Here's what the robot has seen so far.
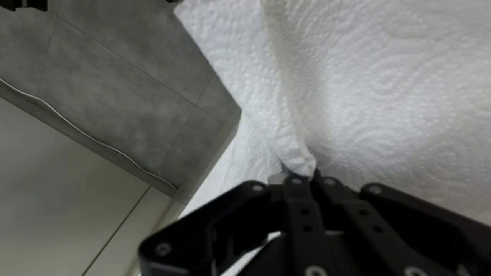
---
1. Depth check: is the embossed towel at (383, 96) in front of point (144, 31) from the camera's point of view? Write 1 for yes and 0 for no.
1
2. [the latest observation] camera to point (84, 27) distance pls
108.2 centimeters
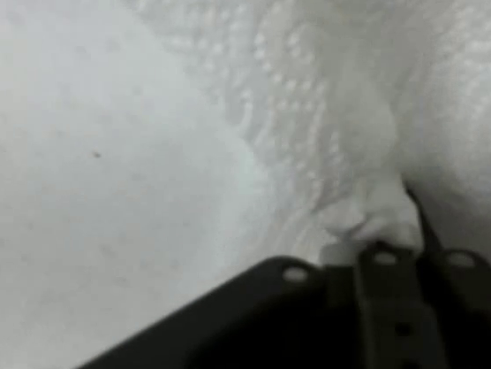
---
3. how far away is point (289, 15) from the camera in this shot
13.7 centimeters
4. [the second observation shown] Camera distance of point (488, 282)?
12.0 centimeters
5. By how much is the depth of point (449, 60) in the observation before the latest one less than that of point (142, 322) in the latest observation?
10.5 centimeters
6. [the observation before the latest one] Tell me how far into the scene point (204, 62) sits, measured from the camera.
107.4 centimeters
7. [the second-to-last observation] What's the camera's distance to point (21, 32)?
113.3 centimeters
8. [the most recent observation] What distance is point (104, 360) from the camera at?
9.8 centimeters
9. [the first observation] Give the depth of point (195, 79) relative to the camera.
111.0 centimeters
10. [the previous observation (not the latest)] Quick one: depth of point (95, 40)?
109.9 centimeters
